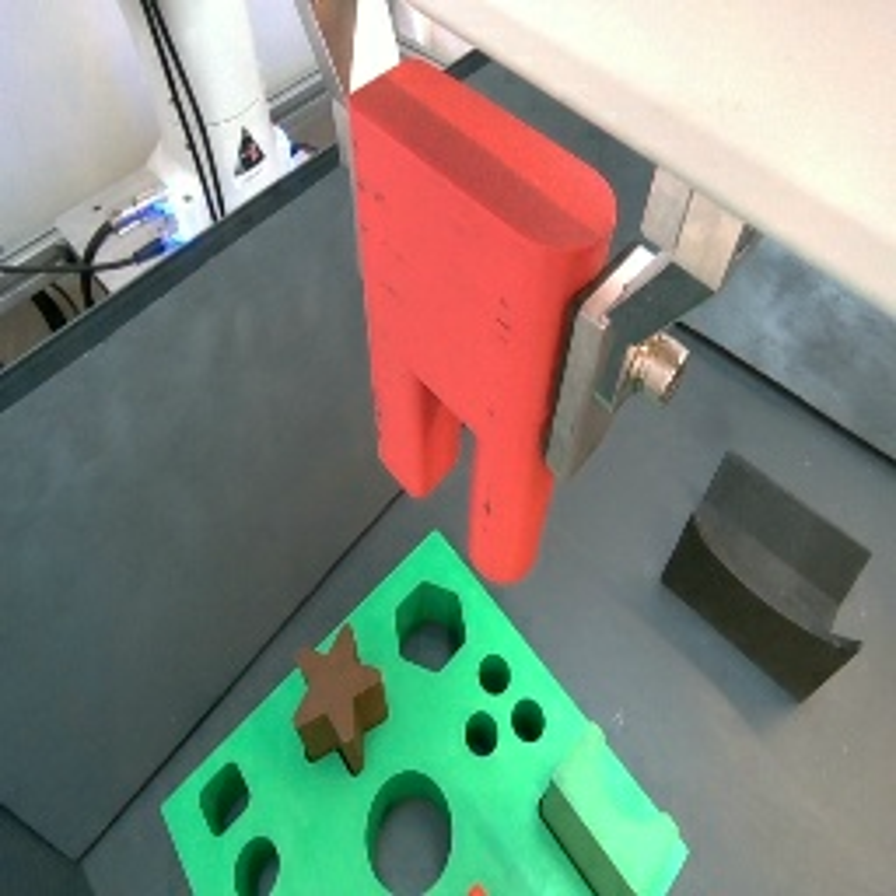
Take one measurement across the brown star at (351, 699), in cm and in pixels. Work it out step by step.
Real span ~ 4.8 cm
Endpoints: (307, 697), (384, 702)
Span in pixels = sqrt((384 - 307)**2 + (702 - 697)**2) = 77 px
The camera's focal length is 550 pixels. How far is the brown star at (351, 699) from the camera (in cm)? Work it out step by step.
Depth = focal length * real span / span in pixels = 550 * 4.8 / 77 = 34.3 cm
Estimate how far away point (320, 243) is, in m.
0.458
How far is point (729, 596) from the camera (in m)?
0.413
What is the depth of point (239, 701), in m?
0.418
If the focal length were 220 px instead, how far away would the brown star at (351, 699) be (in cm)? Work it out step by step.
Depth = focal length * real span / span in pixels = 220 * 4.8 / 77 = 13.7 cm
